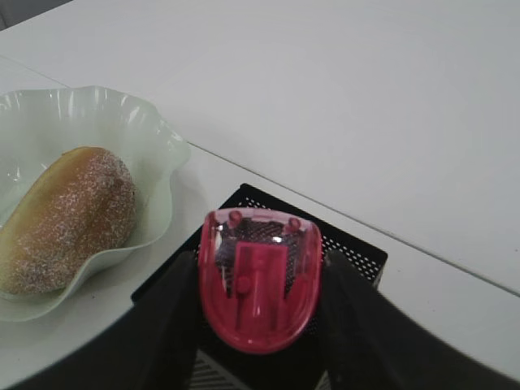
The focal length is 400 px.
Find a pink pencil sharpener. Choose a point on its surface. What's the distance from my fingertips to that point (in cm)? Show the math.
Where the fingertips would meet: pixel (257, 263), depth ≈ 12.1 cm
Pink pencil sharpener: pixel (260, 280), depth ≈ 11.1 cm
Ahead = object depth - fingertip depth = 11.1 - 12.1 = -1.0 cm
Right of the fingertips ≈ 0.1 cm
Down from the fingertips ≈ 0.3 cm
Distance = sqrt(ahead^2 + right^2 + down^2) = sqrt((-1.0)^2 + 0.1^2 + 0.3^2) = 1.0 cm
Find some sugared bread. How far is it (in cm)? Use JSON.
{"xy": [65, 215], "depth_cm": 24.3}
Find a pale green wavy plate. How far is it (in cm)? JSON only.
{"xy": [154, 154], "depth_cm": 32.5}
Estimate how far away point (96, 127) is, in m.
0.354
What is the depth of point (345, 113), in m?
0.408
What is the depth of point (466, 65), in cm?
46.4
